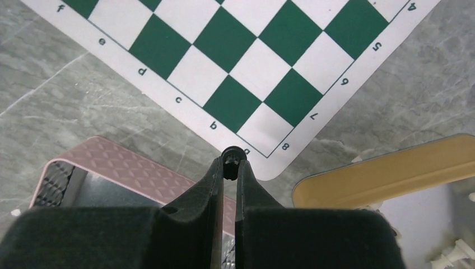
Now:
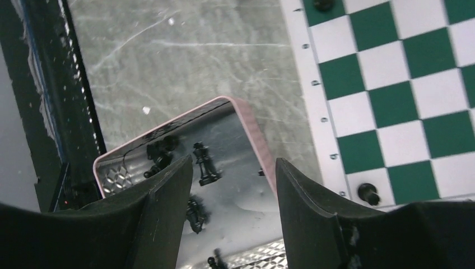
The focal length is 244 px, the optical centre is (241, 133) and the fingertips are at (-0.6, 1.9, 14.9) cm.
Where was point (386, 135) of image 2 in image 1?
[241, 73]
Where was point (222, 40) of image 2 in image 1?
[19, 93]
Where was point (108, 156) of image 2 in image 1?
out of view
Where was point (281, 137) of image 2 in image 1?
[157, 143]
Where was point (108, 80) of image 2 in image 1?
out of view
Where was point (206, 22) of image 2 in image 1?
out of view
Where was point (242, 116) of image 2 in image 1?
[84, 166]
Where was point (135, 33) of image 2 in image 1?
out of view
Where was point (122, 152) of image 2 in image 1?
out of view
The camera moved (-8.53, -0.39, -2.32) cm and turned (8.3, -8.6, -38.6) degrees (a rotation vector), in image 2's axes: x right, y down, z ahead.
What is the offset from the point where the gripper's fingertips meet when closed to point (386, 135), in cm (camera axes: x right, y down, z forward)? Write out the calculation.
Match in image 1: (241, 73)
Lens distortion: small
With the camera's turn undone = (241, 73) rotated by (-8.3, 8.6, 38.6) degrees = (301, 131)
Shift in x = 301 - 386 = -85 px
Pixels from centre = 301 - 241 = 60 px
Depth = (focal length * move right - pixels from centre * move ahead) / shift = (244 * (-8.53) - 60 * (-2.32)) / (-85) = (-2081.32 - (-139.2)) / (-85) = -1942.12 / (-85) = 22.8 cm
Right of the camera ~ 13.7 cm
Down from the camera ~ 0.2 cm
Offset = (right, down, depth) - fingertips = (13.7, 0.2, 22.8) - (-0.6, 1.9, 14.9) = (14.3, -1.7, 7.9) cm
Between the fingers? no
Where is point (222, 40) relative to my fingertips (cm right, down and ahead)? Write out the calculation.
Match in image 1: (19, 93)
Lens distortion: small
With the camera's turn undone = (19, 93) rotated by (-8.3, 8.6, 38.6) degrees = (134, 28)
Shift in x = 134 - 222 = -88 px
Pixels from centre = 134 - 241 = -107 px
Depth = (focal length * move right - pixels from centre * move ahead) / shift = (244 * (-8.53) - (-107) * (-2.32)) / (-88) = (-2081.32 - 248.24) / (-88) = -2329.56 / (-88) = 26.5 cm
Right of the camera = (x - centre x) * depth / focal length = (222 - 241) * 26.5 / 244 = -2.1 cm
Down from the camera = (y - centre y) * depth / focal length = (40 - 133) * 26.5 / 244 = -10.1 cm
Offset = (right, down, depth) - fingertips = (-2.1, -10.1, 26.5) - (-0.6, 1.9, 14.9) = (-1.5, -12.0, 11.6) cm
Between the fingers? no
